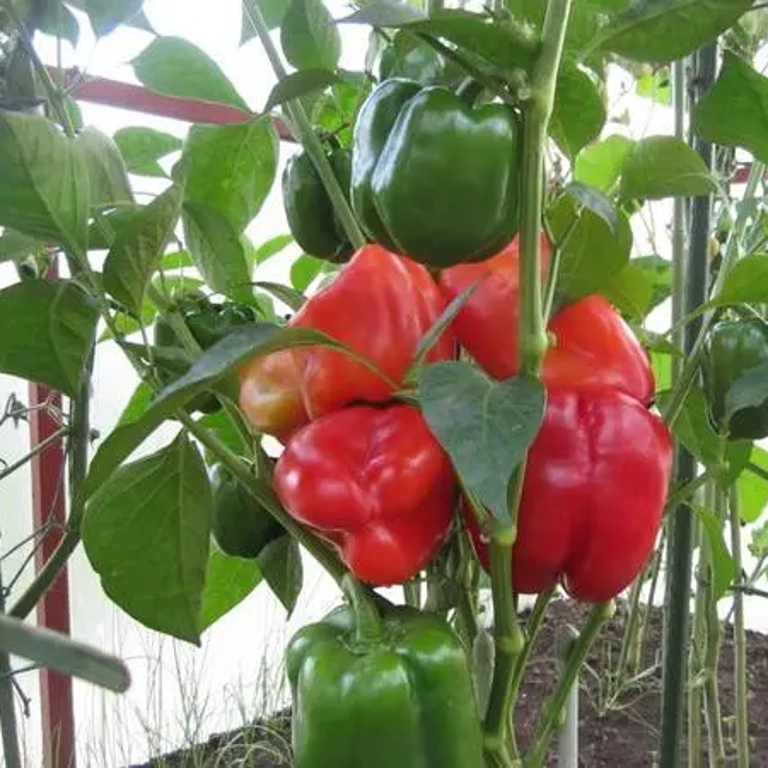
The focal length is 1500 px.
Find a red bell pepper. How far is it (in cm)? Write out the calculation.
Position in the image: (589, 495)
Edges: (541, 591), (623, 395)
Size in the image = √((623 − 541)² + (591 − 395)²) = 212 px
Physical size ≈ 9.7 cm
Depth = focal length × physical size ÷ size in the image = 1500 × 9.7 ÷ 212 = 68.6 cm
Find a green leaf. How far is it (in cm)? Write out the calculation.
Position in the image: (154, 538)
Edges: (152, 454), (157, 630)
Size in the image = √((157 − 152)² + (630 − 454)²) = 176 px
Physical size ≈ 8.3 cm
Depth = focal length × physical size ÷ size in the image = 1500 × 8.3 ÷ 176 = 70.7 cm
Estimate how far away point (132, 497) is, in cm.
70.3
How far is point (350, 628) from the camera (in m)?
0.675
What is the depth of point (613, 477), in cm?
68.5
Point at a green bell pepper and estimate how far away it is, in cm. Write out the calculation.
Position in the image: (436, 173)
Edges: (378, 86), (490, 255)
Size in the image = √((490 − 378)² + (255 − 86)²) = 203 px
Physical size ≈ 8.3 cm
Depth = focal length × physical size ÷ size in the image = 1500 × 8.3 ÷ 203 = 61.3 cm
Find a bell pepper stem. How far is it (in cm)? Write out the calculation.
Position in the image: (362, 613)
Edges: (349, 574), (374, 644)
Size in the image = √((374 − 349)² + (644 − 574)²) = 74 px
Physical size ≈ 3.3 cm
Depth = focal length × physical size ÷ size in the image = 1500 × 3.3 ÷ 74 = 66.9 cm
